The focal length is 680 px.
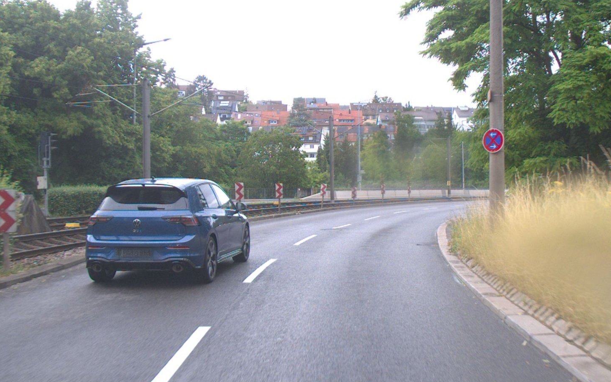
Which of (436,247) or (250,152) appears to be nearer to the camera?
(436,247)

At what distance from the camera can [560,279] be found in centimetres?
723

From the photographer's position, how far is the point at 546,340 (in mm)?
6253

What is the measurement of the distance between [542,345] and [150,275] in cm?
490

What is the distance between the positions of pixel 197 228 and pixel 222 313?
181cm

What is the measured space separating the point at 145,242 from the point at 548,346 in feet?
16.5

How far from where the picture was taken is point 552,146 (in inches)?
957

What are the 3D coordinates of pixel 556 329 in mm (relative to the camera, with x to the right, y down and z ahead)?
(2431, 1281, 6480)

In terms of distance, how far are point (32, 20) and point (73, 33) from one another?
104 inches

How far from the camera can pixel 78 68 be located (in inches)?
1743

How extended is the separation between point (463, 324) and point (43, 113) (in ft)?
142

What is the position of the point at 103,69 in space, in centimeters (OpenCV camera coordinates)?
(-1377, -795, 4733)

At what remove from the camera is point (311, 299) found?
27.9 ft

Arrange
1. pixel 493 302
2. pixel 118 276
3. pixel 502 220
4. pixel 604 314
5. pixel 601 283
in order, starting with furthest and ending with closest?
pixel 502 220 > pixel 118 276 > pixel 493 302 > pixel 601 283 > pixel 604 314

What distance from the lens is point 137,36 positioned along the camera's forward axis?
5087 centimetres

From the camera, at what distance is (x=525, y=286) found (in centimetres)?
801

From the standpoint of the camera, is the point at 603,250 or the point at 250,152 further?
the point at 250,152

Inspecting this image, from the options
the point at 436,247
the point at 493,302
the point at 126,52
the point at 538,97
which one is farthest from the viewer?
the point at 126,52

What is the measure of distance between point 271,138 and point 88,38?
22827 millimetres

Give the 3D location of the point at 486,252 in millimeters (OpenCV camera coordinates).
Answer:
(2807, 912, 10448)

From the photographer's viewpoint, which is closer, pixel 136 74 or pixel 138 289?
pixel 138 289

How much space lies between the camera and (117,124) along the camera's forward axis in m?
49.3

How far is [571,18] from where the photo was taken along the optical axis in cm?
2214
